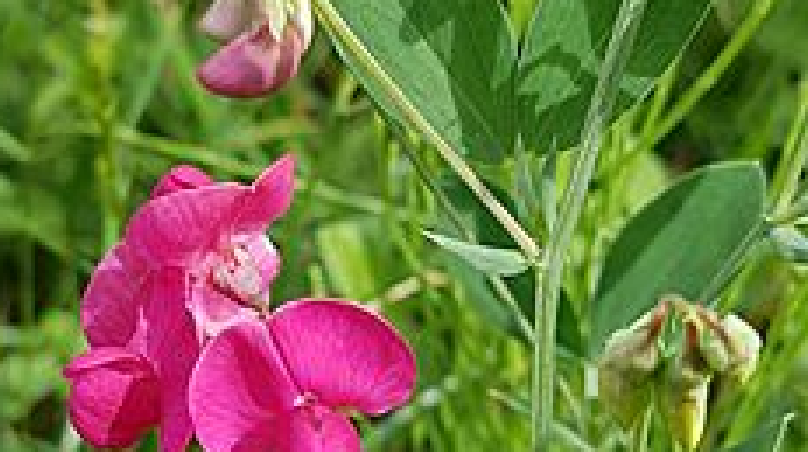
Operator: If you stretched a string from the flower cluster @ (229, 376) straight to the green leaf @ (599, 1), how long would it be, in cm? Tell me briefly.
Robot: The distance of the flower cluster @ (229, 376) from the green leaf @ (599, 1) is about 4.3 cm.
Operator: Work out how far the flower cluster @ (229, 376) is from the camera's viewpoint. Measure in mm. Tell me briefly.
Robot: Relative to the camera, the flower cluster @ (229, 376) sits at a depth of 296 mm.
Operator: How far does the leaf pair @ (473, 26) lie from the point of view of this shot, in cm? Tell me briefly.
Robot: The range from the camera to the leaf pair @ (473, 26) is 31.1 cm.
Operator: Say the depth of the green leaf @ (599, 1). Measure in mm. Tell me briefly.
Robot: The depth of the green leaf @ (599, 1) is 309 mm.
